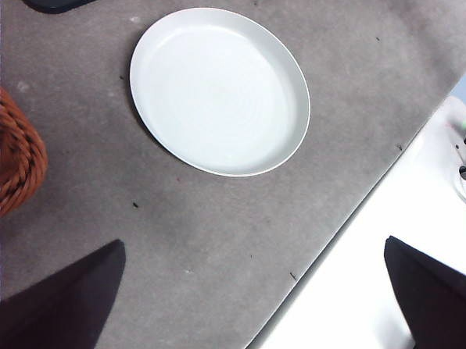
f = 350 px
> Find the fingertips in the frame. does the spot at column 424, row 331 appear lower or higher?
lower
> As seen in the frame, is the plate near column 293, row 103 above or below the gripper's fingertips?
above
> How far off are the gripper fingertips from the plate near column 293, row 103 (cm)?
29.3 cm
